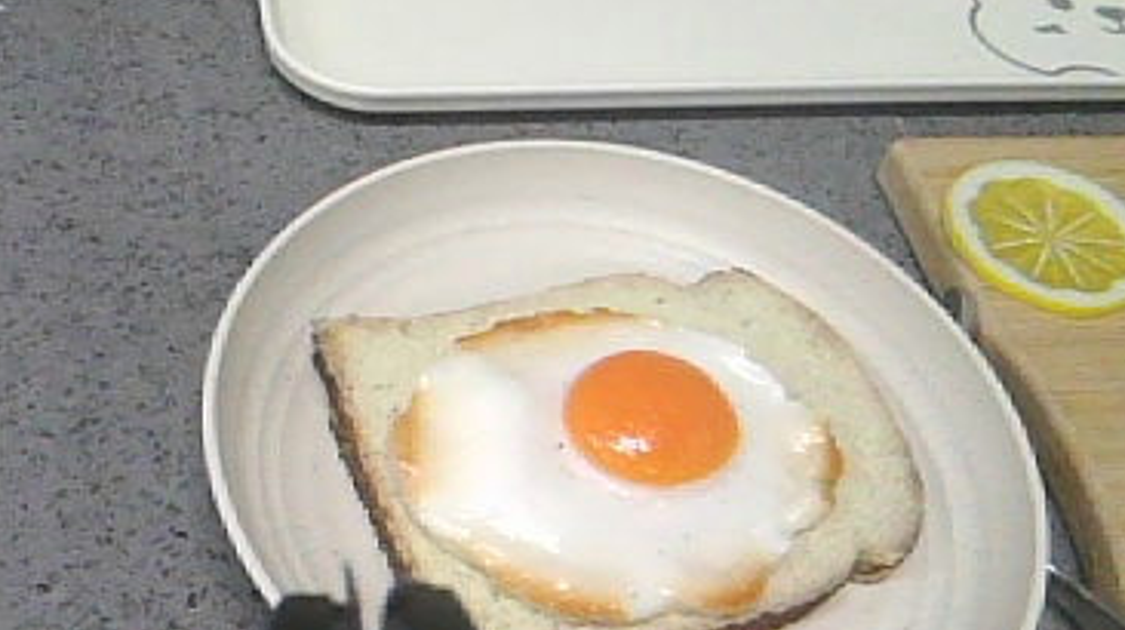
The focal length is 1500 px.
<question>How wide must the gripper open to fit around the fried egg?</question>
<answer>99 mm.</answer>
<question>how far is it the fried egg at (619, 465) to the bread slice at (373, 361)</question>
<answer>66 mm.</answer>
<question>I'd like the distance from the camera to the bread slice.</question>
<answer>372 mm.</answer>
